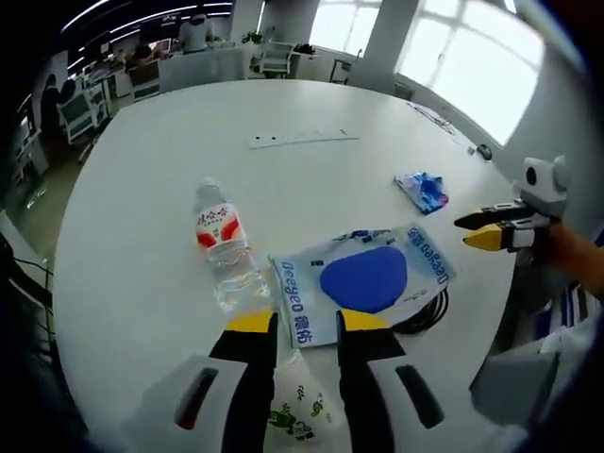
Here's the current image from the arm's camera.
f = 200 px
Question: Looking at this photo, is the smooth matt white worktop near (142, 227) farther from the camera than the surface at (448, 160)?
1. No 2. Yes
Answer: 1. No

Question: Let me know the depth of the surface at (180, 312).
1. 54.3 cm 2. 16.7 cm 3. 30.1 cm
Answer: 2. 16.7 cm

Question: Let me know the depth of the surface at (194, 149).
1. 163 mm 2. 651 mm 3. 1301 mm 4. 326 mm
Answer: 4. 326 mm

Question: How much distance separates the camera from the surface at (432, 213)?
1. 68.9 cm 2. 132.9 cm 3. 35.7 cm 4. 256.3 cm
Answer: 3. 35.7 cm

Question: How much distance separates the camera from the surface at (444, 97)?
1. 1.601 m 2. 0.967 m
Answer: 1. 1.601 m

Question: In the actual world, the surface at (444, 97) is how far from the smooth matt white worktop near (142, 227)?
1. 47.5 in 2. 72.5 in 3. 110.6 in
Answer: 3. 110.6 in

